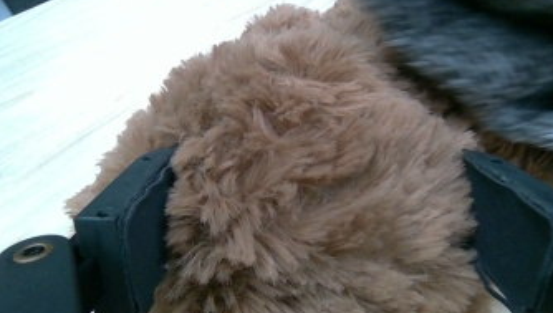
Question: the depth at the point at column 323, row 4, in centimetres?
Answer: 32.4 cm

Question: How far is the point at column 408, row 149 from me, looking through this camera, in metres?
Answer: 0.084 m

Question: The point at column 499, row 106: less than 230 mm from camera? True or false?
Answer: True

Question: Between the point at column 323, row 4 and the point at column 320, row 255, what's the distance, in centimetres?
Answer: 29.9 cm

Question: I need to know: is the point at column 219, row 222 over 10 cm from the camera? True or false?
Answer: False

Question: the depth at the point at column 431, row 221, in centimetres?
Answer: 7.9 cm

